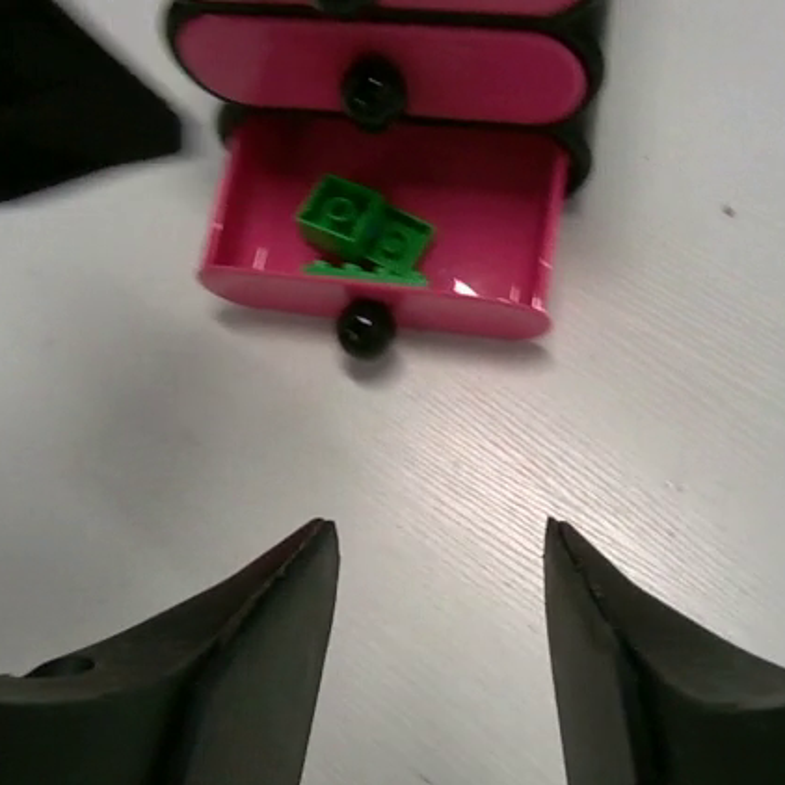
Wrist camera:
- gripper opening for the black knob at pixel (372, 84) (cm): 3
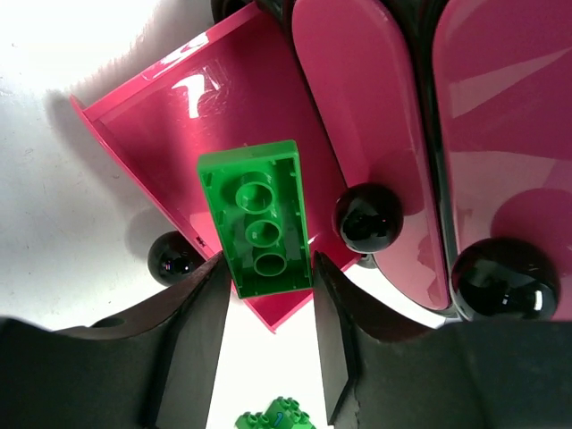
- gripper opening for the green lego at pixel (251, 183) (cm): 3
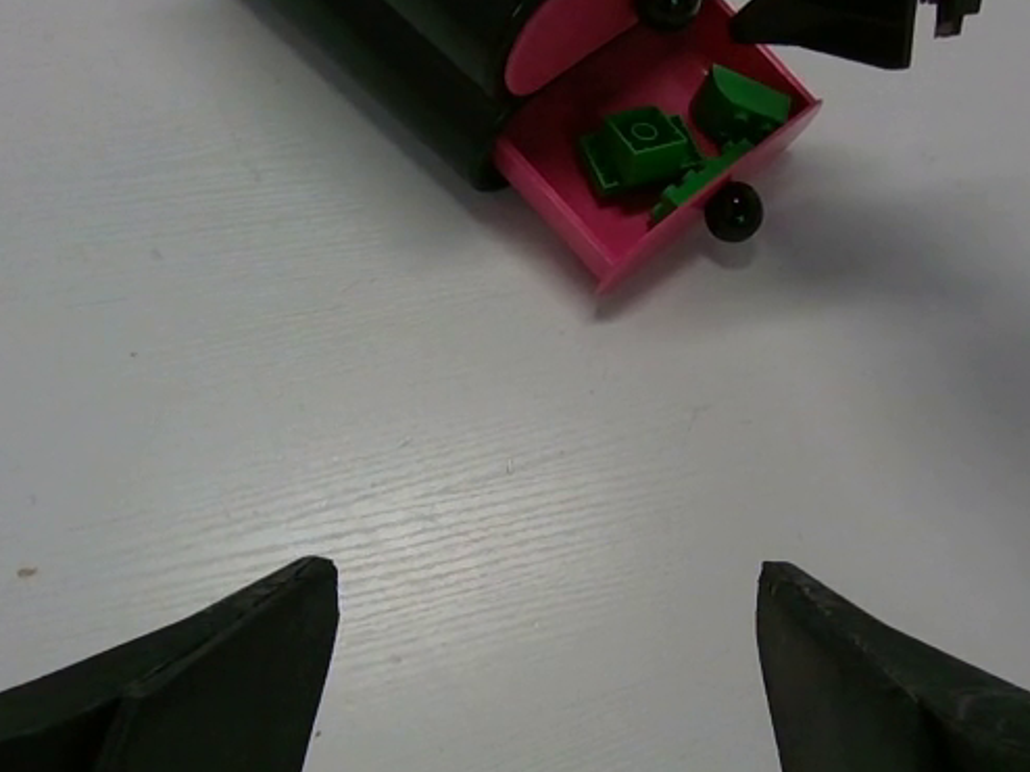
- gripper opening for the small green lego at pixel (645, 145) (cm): 5
